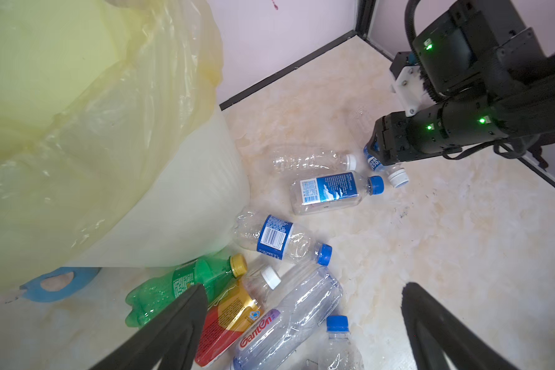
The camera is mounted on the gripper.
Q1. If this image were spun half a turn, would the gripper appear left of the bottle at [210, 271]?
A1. yes

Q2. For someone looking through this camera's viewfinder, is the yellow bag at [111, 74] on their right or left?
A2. left

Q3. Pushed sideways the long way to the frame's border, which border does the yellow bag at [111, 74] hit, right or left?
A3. right

